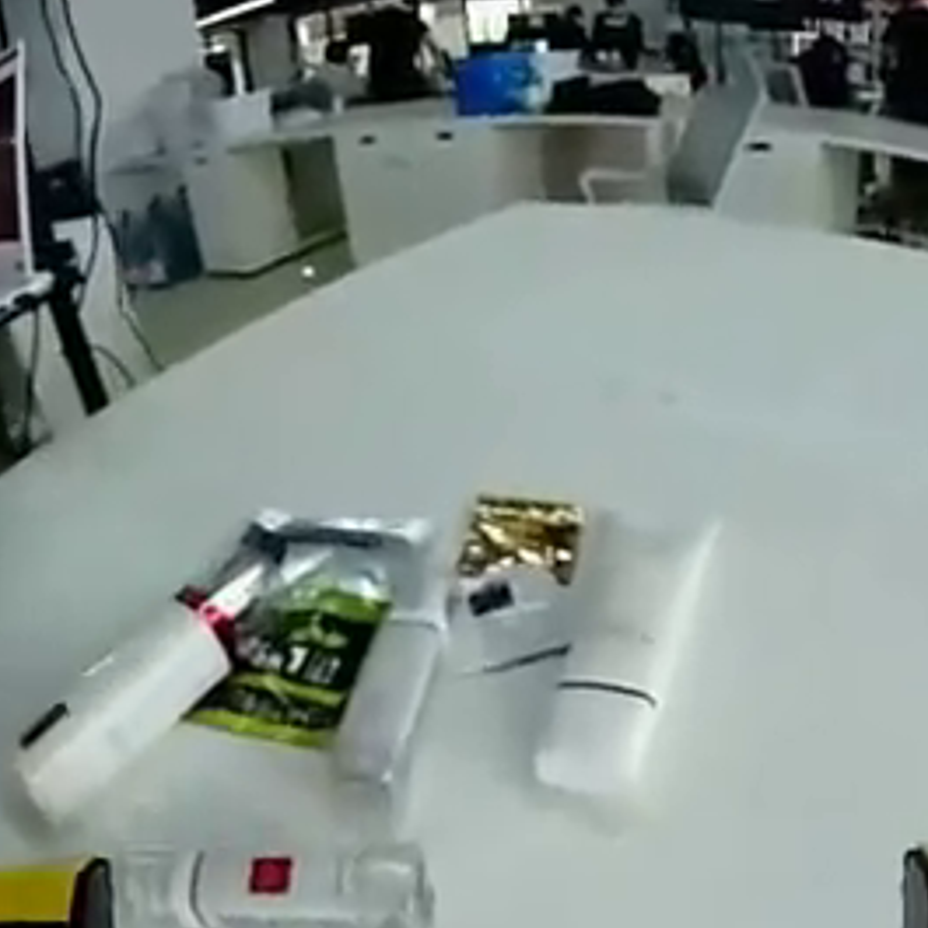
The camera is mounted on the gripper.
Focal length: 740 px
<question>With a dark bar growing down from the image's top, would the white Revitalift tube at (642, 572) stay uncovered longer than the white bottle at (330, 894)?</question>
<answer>no</answer>
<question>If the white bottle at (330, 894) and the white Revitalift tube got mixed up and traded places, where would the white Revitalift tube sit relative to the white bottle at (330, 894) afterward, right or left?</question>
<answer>left</answer>
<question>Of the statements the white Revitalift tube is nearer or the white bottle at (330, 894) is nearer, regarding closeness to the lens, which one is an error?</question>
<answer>the white Revitalift tube is nearer</answer>
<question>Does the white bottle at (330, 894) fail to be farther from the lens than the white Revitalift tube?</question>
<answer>yes</answer>
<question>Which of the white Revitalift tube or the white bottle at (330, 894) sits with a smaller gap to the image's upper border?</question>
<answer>the white Revitalift tube</answer>
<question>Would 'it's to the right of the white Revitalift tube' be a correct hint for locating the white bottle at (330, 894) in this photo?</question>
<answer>no</answer>
